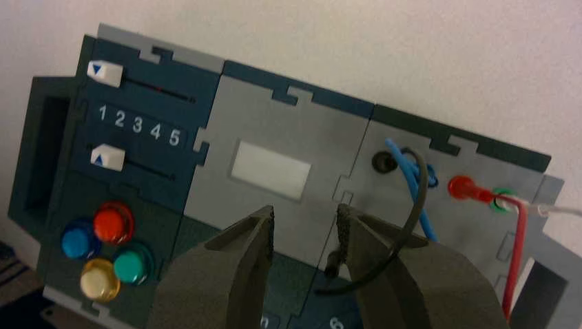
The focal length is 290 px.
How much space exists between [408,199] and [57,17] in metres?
0.278

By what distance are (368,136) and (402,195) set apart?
4.0cm

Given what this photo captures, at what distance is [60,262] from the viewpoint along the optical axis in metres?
0.224

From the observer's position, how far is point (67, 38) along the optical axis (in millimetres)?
216

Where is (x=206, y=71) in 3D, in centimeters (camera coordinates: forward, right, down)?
(19.0, -5.5, -6.1)

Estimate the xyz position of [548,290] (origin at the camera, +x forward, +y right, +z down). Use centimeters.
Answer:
(16.9, 14.8, 7.3)

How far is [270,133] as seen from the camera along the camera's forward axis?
7.33 inches

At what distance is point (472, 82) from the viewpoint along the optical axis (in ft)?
0.550

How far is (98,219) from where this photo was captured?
204 millimetres

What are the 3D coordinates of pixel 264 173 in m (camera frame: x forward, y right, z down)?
(0.189, -0.017, 0.006)

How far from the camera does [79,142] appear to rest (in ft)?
0.695

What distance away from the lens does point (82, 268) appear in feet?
0.726

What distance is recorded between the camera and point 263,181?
19.0 centimetres

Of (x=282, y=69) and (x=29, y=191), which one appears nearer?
(x=282, y=69)

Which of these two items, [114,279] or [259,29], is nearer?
[259,29]

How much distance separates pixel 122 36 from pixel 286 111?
0.417 ft

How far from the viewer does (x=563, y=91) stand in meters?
0.160

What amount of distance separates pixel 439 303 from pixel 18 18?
32.4 centimetres

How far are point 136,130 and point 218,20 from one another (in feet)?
0.308

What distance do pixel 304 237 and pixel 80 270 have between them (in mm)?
179

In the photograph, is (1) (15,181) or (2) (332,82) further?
(1) (15,181)
